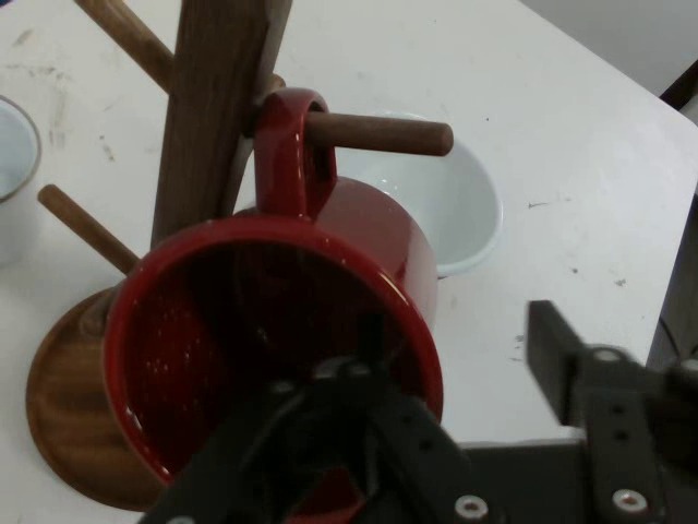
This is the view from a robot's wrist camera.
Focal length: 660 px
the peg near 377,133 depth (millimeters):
181
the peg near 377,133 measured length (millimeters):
41
